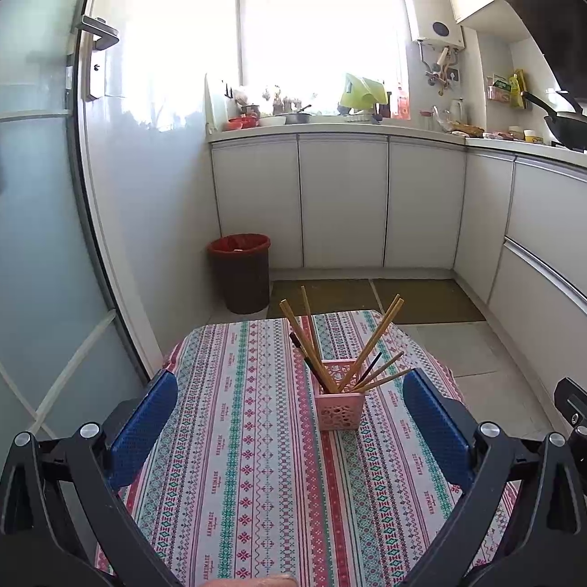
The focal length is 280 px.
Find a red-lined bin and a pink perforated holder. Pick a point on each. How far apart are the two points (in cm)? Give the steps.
Red-lined bin: at (242, 270), depth ≈ 111.4 cm
Pink perforated holder: at (340, 410), depth ≈ 39.4 cm
Difference across the image ≈ 38.6 cm
Depth difference = 111.4 - 39.4 = 72.0 cm
Distance = √(difference across the image² + depth difference²) = √(38.6² + 72.0²) = 81.7 cm
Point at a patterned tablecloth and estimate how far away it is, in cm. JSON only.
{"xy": [246, 451], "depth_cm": 39.5}
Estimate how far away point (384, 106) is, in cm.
137.3
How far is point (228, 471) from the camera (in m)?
0.362
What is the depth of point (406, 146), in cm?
104.5
